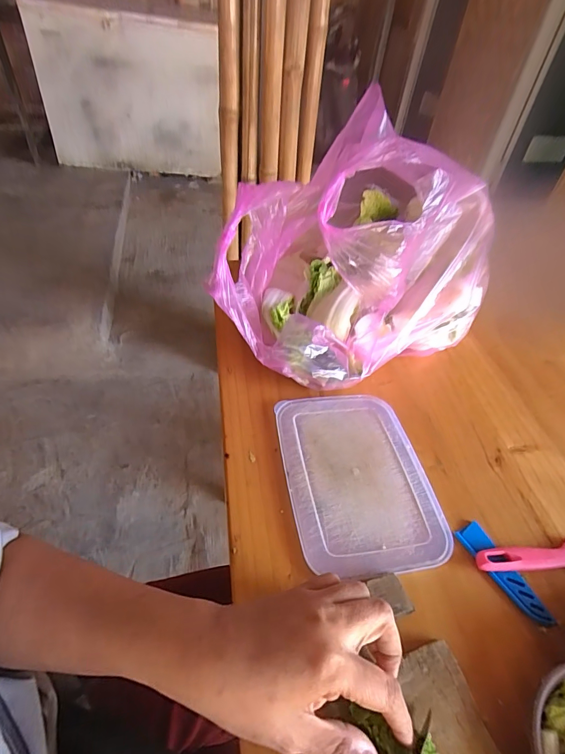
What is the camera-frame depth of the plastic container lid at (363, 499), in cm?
39.2
